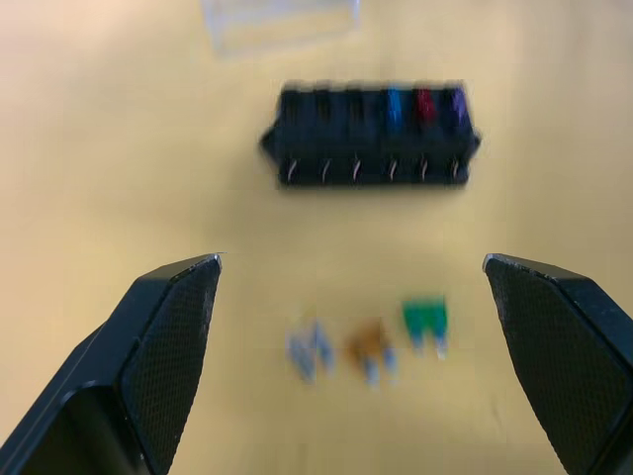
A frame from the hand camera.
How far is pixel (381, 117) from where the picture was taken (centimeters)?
18.0 centimeters
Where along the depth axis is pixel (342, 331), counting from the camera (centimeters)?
16.5 centimeters
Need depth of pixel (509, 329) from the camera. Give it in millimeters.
90 millimeters
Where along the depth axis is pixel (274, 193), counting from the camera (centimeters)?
20.1 centimeters
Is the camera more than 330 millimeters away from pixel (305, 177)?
no
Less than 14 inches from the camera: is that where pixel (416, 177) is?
yes
